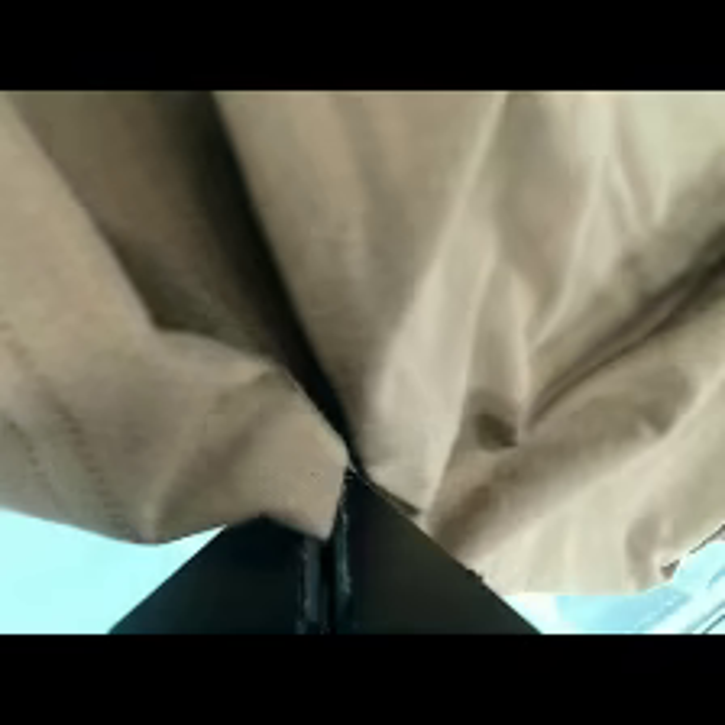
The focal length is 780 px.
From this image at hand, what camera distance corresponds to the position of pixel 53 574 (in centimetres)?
16.2
